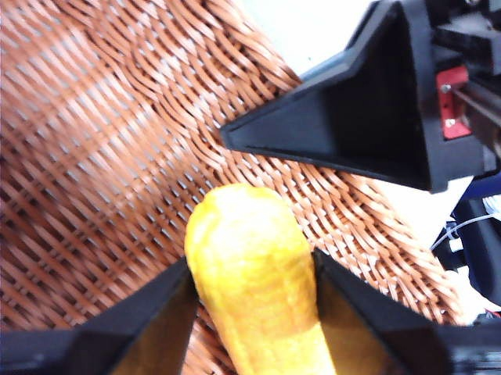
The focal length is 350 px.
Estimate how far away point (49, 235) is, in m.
0.168
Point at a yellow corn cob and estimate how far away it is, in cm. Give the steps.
Location: (247, 248)
Edge pixels: (200, 295), (313, 273)
Size in pixels = sqrt((313 - 200)**2 + (295 - 273)**2) = 115 px
Actual size ~ 4.8 cm
Depth = focal length * actual size / size in pixels = 350 * 4.8 / 115 = 14.6 cm
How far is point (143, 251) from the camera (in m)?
0.187
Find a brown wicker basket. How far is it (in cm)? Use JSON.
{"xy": [120, 89], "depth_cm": 18.6}
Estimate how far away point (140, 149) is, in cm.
18.6
